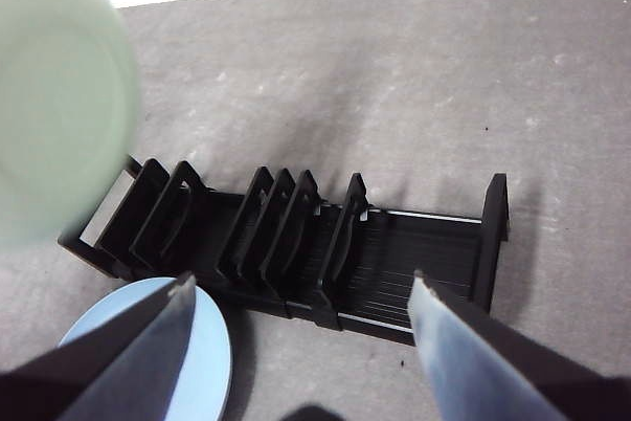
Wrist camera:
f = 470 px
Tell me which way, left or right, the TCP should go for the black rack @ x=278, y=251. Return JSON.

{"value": "left"}

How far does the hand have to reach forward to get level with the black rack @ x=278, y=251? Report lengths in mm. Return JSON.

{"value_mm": 221}

